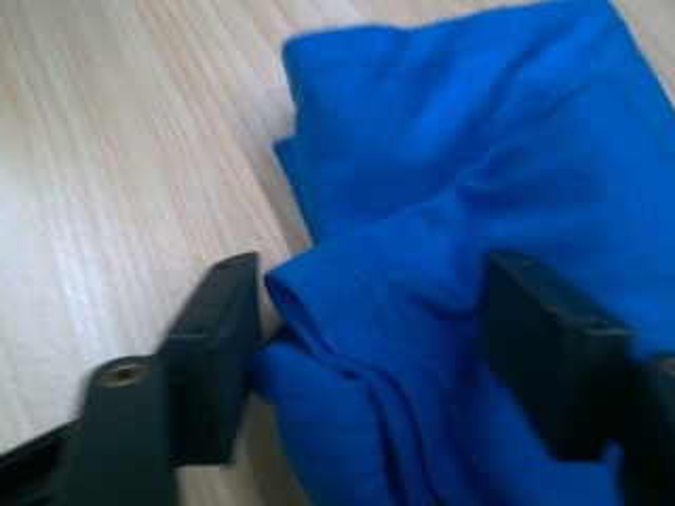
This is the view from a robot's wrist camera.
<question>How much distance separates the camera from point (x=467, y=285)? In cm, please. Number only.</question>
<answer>8.9</answer>
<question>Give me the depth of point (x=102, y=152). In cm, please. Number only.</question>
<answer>12.0</answer>
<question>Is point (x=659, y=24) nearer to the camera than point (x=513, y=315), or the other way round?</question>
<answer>point (x=513, y=315)</answer>
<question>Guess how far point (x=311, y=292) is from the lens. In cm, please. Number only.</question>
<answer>8.2</answer>
